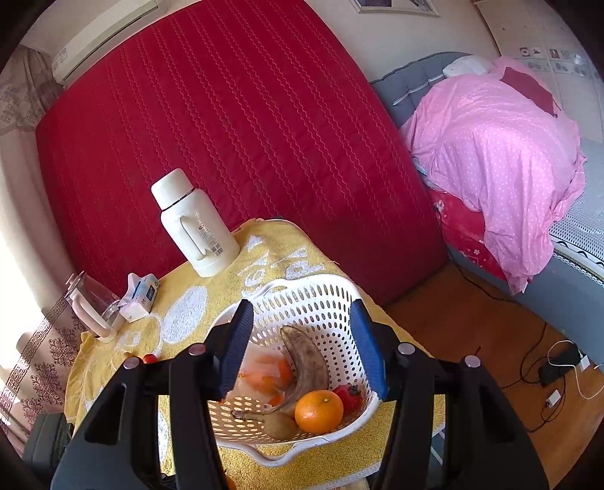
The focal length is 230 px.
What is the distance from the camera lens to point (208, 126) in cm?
81.8

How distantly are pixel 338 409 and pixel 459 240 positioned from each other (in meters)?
1.083

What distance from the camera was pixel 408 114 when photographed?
3.601 ft

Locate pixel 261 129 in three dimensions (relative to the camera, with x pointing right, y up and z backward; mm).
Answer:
(-152, 485, -855)

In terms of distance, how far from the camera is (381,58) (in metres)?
1.063

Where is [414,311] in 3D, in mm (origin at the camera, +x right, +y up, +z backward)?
(550, -308, -981)

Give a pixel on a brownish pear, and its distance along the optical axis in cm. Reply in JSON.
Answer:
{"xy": [281, 424], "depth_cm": 14.2}

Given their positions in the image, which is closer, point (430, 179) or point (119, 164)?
point (119, 164)

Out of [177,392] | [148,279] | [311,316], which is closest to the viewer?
[177,392]

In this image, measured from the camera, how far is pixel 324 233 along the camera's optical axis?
3.138ft

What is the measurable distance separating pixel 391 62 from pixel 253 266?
156.2 cm

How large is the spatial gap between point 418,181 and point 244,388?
1.105 meters

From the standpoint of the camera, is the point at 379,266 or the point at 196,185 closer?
the point at 196,185

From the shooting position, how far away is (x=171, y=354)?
1.086 ft

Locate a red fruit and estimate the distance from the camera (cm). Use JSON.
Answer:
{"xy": [349, 396], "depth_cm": 16.4}

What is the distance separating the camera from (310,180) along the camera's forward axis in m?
0.915

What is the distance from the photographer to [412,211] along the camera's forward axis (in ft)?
3.263

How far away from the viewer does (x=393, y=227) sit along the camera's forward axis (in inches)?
39.12

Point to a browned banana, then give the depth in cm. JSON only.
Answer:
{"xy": [306, 362], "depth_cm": 20.5}

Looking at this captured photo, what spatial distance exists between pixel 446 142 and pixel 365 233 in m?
0.577
